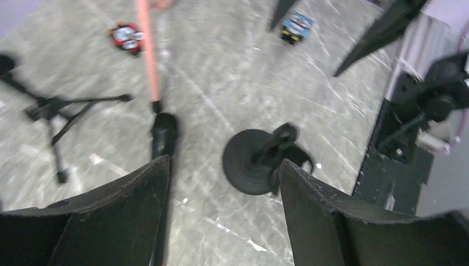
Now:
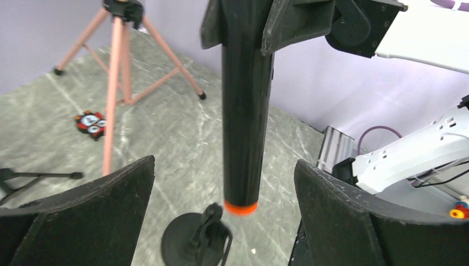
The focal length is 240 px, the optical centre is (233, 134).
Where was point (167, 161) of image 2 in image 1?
[216, 74]
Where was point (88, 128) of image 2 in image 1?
[124, 43]
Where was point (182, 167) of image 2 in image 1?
[234, 79]
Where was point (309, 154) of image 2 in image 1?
[384, 52]
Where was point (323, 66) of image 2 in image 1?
out of view
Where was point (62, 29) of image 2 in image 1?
out of view
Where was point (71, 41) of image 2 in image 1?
out of view
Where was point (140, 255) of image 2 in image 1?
[204, 173]
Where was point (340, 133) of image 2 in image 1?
[430, 19]
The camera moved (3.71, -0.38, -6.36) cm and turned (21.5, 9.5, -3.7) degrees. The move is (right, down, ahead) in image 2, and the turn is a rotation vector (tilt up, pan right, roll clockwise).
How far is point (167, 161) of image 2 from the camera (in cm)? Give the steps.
Match in image 1: (216, 74)
Lens distortion: small
Without the rotation = (216, 74) rotated by (-21.5, -9.5, 3.7) degrees = (177, 163)
Disparity in x = 177 − 167 = 10 px
Pixels from centre = 177 − 233 = -56 px
Depth = (focal length × move right − pixels from centre × move ahead) ÷ disparity = (240 × 3.71 − (-56) × (-6.36)) ÷ 10 = (890.4 − 356.16) ÷ 10 = 534.24 ÷ 10 = 53.4 cm
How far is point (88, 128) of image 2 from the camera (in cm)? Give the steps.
Match in image 1: (124, 43)
Lens distortion: small
Without the rotation = (124, 43) rotated by (-21.5, -9.5, 3.7) degrees = (86, 125)
Disparity in y = 125 − 128 = -3 px, too small to triangulate
Depth ≈ 50.6 cm
